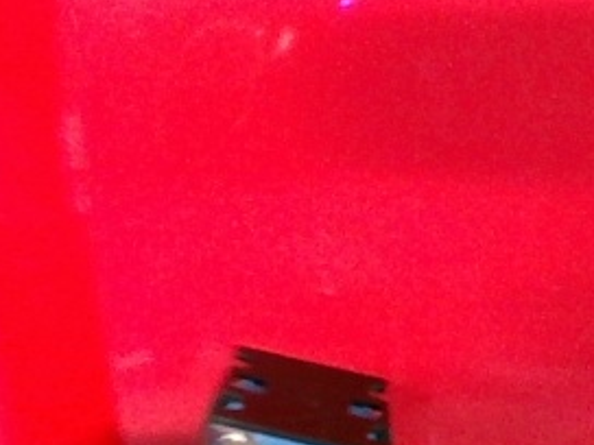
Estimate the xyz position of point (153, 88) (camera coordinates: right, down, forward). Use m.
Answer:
(-0.026, -0.024, 0.156)

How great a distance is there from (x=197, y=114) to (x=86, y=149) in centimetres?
2.3

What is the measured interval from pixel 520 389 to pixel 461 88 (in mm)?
64

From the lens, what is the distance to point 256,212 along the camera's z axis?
0.163 metres

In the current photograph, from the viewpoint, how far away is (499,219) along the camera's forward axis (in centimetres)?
15.9

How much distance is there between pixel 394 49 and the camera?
0.150m

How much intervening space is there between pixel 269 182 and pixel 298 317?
0.029 meters

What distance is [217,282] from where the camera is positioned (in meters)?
0.169

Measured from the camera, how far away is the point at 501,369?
0.170 meters

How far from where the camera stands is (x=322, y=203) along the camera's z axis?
0.161m

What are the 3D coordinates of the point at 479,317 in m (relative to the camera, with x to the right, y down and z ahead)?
(0.036, 0.019, 0.167)

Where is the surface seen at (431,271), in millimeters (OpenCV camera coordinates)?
(26, 10, 164)

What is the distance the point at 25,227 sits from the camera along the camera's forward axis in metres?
0.157

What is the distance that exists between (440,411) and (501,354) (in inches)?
0.72

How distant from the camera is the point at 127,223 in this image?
0.544 feet

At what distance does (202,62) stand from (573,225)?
0.075 m

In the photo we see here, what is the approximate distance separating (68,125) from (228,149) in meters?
0.030

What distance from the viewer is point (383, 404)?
0.536 ft
